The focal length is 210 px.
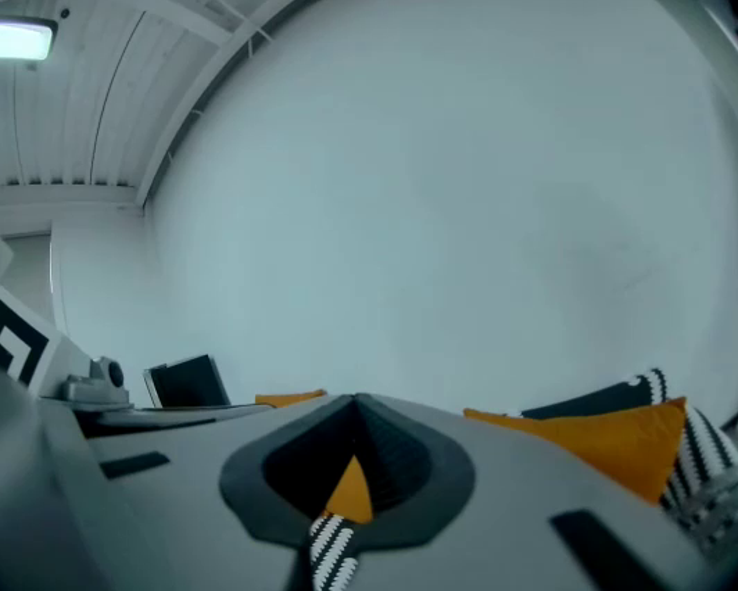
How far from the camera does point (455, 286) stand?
0.54 m

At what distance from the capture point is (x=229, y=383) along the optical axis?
1069mm

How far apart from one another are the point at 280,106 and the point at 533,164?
0.94m

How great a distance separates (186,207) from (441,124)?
145.9cm

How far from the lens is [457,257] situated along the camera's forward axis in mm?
527

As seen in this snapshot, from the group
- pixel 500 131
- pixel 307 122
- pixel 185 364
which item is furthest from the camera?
pixel 185 364

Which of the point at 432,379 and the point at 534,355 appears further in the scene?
the point at 432,379

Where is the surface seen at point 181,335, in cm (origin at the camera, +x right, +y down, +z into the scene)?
(-139.3, 30.7, 121.6)

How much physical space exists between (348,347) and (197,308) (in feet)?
3.45

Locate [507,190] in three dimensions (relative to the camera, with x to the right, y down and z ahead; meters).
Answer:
(0.354, -0.263, 0.447)

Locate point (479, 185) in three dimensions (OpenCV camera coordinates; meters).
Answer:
(0.289, -0.283, 0.471)

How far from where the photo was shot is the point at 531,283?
0.46m

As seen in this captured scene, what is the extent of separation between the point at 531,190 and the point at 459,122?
26.6 centimetres

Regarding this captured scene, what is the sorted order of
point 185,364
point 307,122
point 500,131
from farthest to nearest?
point 185,364 > point 307,122 > point 500,131

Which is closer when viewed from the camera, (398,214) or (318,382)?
(398,214)

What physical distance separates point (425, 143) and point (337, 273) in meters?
0.47

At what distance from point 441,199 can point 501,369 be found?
0.50 metres

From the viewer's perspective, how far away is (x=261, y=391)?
941 millimetres

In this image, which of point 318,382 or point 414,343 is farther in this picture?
point 318,382

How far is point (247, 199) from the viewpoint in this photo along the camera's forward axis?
775 millimetres

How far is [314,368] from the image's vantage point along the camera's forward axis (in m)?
0.78

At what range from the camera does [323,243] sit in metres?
0.67

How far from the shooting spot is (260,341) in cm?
87.5
